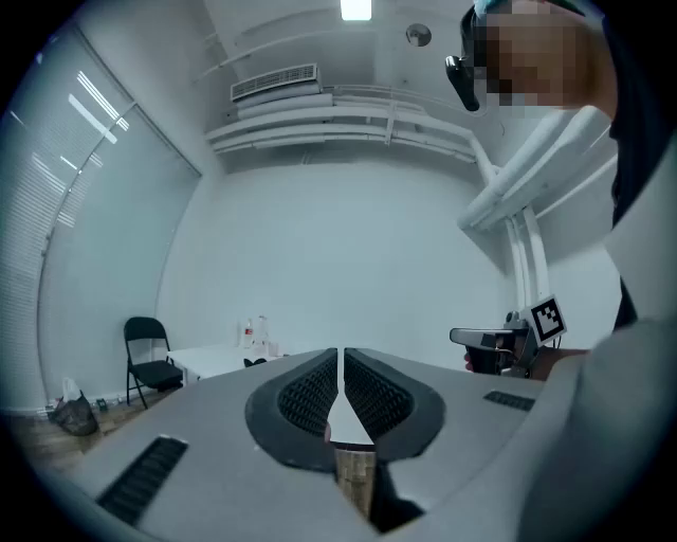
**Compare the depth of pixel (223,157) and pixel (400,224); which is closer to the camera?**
Pixel (400,224)

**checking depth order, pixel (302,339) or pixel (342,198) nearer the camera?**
Pixel (302,339)

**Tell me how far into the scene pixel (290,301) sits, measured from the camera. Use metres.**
1.21 m

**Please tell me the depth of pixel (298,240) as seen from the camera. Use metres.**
1.35 m

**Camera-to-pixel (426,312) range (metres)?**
1.11 m

